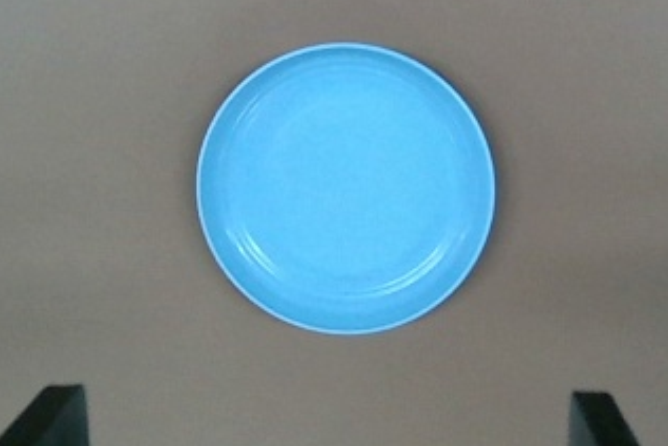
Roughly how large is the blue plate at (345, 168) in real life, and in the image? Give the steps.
Actual size ≈ 20.1 cm
Opposite edges: (197, 189), (493, 189)
Size in pixels = 493 - 197 = 296 px
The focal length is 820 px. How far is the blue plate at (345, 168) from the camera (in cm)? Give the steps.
Depth = focal length × actual size / size in pixels = 820 × 20.1 / 296 = 55.7 cm
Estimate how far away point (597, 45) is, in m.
0.553
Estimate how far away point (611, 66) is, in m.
0.555
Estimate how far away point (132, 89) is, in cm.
56.5
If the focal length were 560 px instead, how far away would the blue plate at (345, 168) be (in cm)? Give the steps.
Depth = focal length × actual size / size in pixels = 560 × 20.1 / 296 = 38.0 cm
